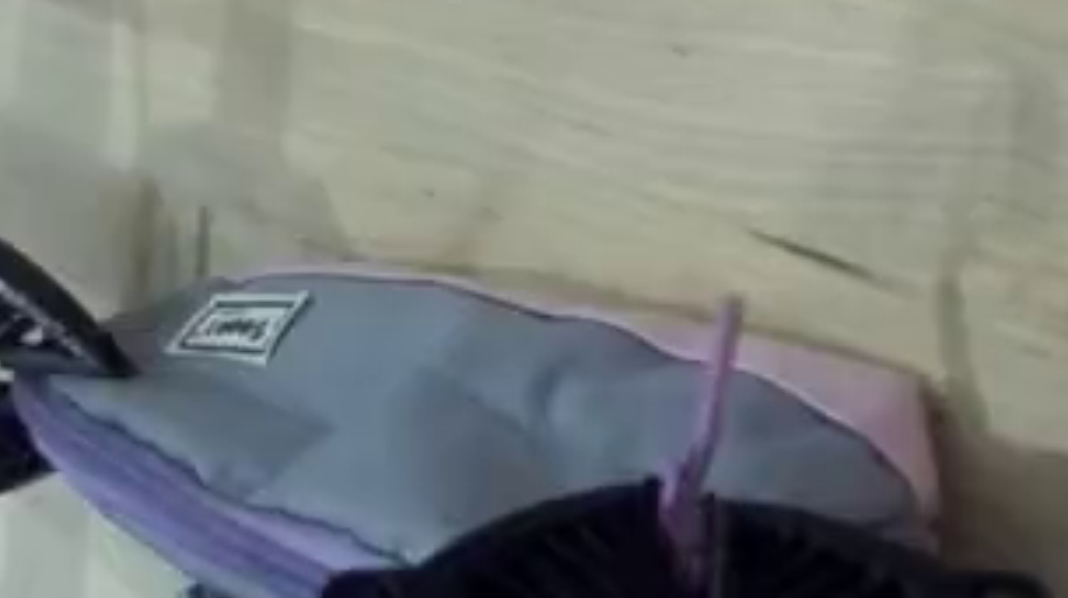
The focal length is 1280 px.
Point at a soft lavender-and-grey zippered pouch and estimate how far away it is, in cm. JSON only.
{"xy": [358, 410], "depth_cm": 25.6}
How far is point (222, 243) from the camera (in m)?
0.40
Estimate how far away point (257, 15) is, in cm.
38.4
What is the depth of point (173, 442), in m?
0.26
